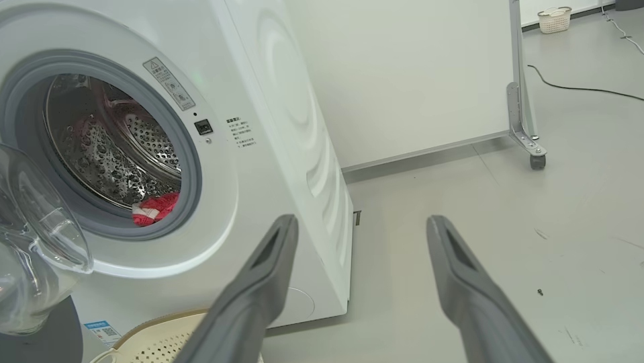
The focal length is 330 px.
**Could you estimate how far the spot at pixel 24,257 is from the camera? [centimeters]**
About 42.1 cm from the camera.

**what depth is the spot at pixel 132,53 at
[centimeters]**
The depth is 49.1 cm.

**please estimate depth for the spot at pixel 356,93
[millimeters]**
1081 mm or so.

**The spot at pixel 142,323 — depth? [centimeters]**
Depth: 72.6 cm.

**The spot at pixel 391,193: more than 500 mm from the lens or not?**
Yes.

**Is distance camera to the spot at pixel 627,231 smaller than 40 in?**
Yes.

